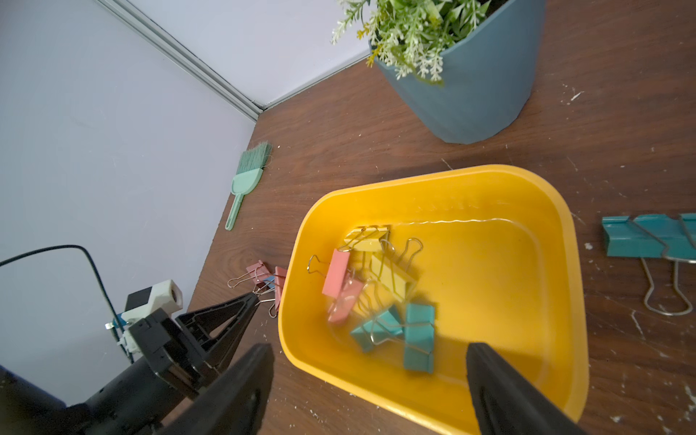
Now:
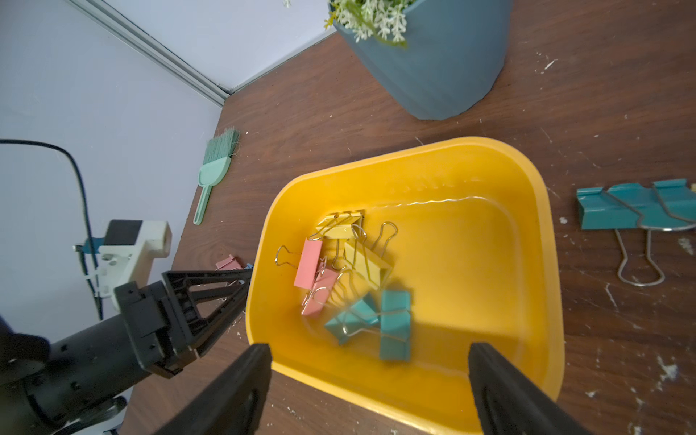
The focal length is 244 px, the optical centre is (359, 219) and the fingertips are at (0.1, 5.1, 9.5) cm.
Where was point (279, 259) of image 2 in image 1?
[311, 267]
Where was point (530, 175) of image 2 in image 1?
[556, 202]
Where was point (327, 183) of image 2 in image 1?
[355, 199]
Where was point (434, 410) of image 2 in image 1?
[454, 418]
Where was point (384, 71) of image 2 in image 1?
[418, 102]
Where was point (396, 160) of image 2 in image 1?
[423, 182]
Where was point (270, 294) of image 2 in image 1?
[300, 300]
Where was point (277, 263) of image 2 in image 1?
[309, 271]
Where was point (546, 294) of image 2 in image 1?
[571, 316]
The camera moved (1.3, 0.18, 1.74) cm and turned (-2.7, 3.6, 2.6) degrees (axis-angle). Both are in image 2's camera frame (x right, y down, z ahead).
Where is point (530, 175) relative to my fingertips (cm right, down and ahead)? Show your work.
In image 1: (556, 202)
Lens distortion: small
With the camera's turn undone = (556, 202) rotated by (2.7, -3.6, -2.6) degrees = (532, 183)
Parallax in y = 183 - 175 = 8 px, too small to triangulate
Depth ≈ 13.7 cm
Right of the camera ≈ 9.6 cm
Down from the camera ≈ -2.3 cm
From the fingertips = (right, down, depth) - fingertips = (9.6, -2.3, 13.7) - (0.1, 5.1, 9.5) = (9.5, -7.4, 4.2) cm
Between the fingers? no
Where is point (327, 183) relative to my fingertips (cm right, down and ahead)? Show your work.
In image 1: (355, 199)
Lens distortion: small, but non-square pixels can throw off triangulation
Depth ≈ 24.6 cm
Right of the camera ≈ -3.2 cm
Down from the camera ≈ -3.4 cm
From the fingertips = (right, down, depth) - fingertips = (-3.2, -3.4, 24.6) - (0.1, 5.1, 9.5) = (-3.3, -8.5, 15.1) cm
Between the fingers? no
